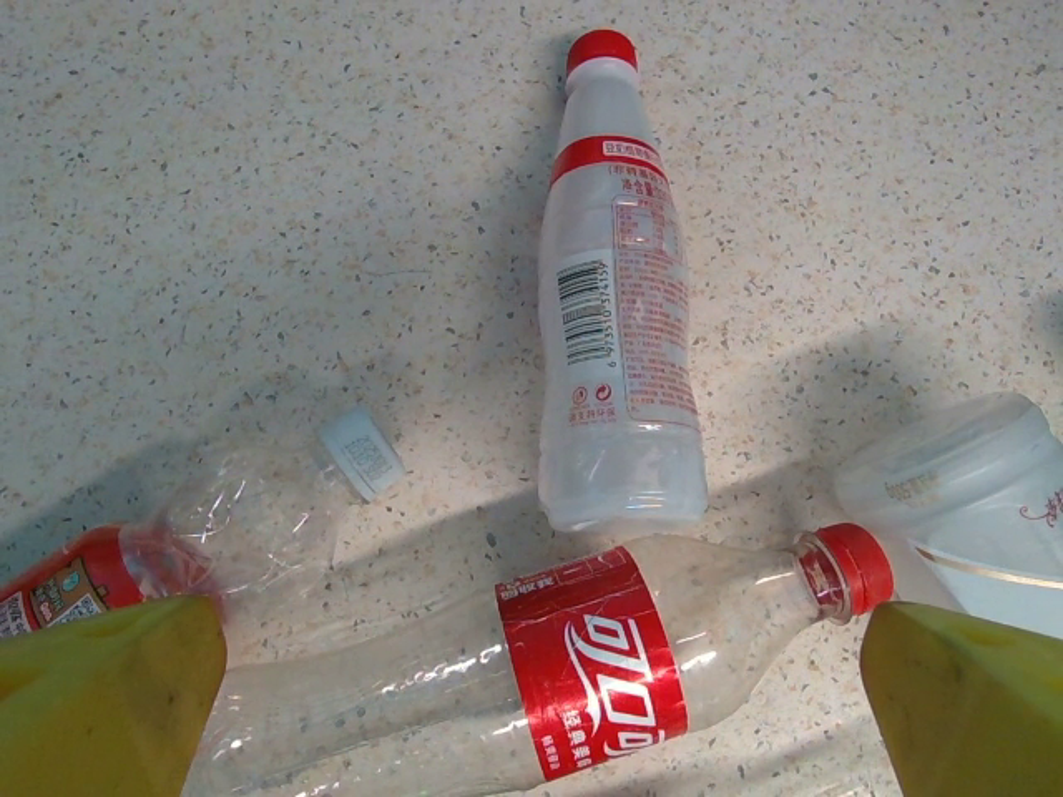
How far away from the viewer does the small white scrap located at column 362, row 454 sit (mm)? Roughly 216 mm from the viewpoint.
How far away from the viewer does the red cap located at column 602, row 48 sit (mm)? Roughly 264 mm from the viewpoint.
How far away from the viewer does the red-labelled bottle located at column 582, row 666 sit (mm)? Roughly 182 mm from the viewpoint.
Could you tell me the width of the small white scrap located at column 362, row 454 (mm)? Somewhere near 17 mm.
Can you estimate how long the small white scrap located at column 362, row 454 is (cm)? around 3.0 cm
